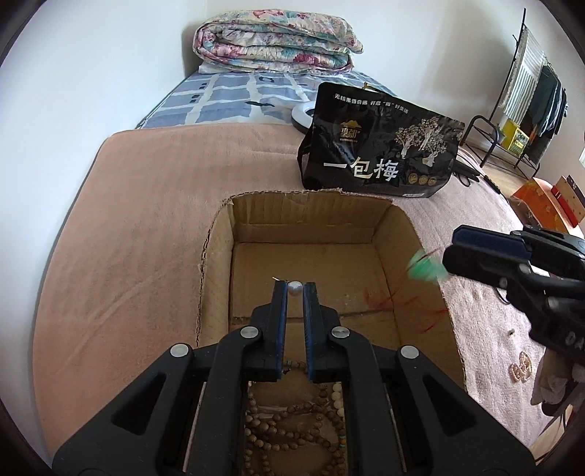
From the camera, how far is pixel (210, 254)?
5.9in

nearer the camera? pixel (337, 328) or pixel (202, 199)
Pixel (337, 328)

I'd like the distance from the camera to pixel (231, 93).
22.1in

